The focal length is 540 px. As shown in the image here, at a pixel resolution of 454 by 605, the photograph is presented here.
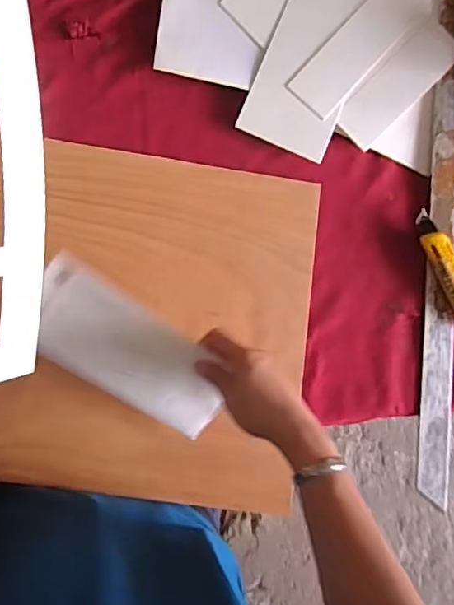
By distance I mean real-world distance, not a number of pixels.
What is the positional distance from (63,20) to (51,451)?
52.4 centimetres

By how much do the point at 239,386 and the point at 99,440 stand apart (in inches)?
7.49

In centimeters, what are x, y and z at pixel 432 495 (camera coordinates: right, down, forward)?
(23.5, 22.4, 71.0)

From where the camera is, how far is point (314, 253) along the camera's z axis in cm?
68.9

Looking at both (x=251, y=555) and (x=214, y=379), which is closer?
(x=214, y=379)

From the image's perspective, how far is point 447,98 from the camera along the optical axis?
29.08 inches

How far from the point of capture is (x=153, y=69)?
2.134 feet

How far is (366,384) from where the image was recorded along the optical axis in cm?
70.4

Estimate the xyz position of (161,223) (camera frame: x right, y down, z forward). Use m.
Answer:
(-0.082, -0.097, 0.653)

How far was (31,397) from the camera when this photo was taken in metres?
0.589

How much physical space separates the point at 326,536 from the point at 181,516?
0.713 ft

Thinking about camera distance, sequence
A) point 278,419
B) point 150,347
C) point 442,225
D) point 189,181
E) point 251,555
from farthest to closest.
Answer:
point 251,555 > point 442,225 > point 189,181 > point 150,347 > point 278,419

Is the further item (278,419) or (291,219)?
(291,219)

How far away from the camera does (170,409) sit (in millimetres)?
612

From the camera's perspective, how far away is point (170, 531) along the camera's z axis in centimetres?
52.0

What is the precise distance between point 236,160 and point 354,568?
44.4 cm

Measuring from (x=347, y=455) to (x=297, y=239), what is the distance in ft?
3.252

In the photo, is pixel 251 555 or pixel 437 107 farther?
pixel 251 555

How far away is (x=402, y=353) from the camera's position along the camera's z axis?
71.5 centimetres

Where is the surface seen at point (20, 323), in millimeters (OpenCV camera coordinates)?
(-178, 18, 448)

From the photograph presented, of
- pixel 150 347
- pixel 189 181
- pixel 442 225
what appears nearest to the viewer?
pixel 150 347

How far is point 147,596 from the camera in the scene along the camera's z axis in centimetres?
39.3

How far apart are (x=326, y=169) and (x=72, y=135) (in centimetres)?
32.0
